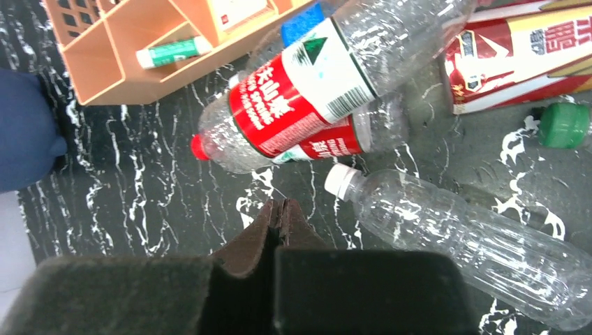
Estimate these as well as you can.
| TCP approach offset of the red-and-white label seen at (309, 87) | 79 millimetres |
| the red-and-white label seen at (309, 87) lateral offset from jaws | 18 millimetres right |
| remaining end effector advance to the bottle seen at (362, 51) | 78 millimetres |
| the bottle seen at (362, 51) sideways distance from gripper | 47 millimetres right |
